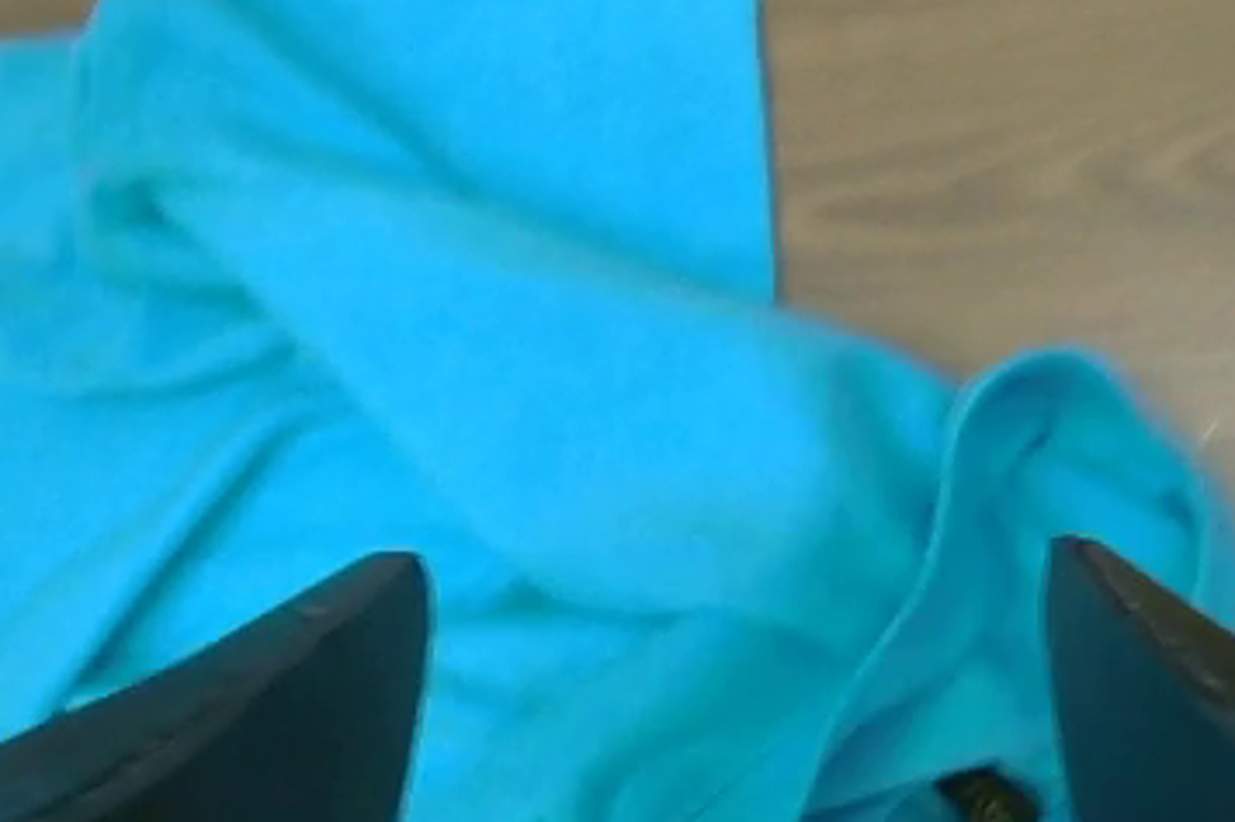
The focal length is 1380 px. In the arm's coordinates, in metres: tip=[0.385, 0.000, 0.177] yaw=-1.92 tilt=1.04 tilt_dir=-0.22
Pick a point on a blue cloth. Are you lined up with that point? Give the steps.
Blue cloth: pixel (223, 289)
Where the gripper would land if it went straight down: (899, 590)
Error right in the picture ≈ -0.159 m
Error up in the picture ≈ 0.073 m
Picture right, in the arm's axes = (cos(yaw), sin(yaw)) = (cos(-1.92), sin(-1.92)) = (-0.342, -0.940)
Picture up, in the arm's axes = (-sin(yaw), cos(yaw)) = (0.940, -0.342)
Move = error right × picture right + error up × picture up = -0.159 × (-0.342, -0.940) + 0.073 × (0.940, -0.342) = (0.123, 0.124) m
Target = tip + move = (0.385, 0.000) + (0.123, 0.124) = (0.508, 0.124) m
Distance to move = √(0.123² + 0.124²) = 0.175 m
Lined up (within 0.02 m)? 0.175 ≥ 0.02, so no
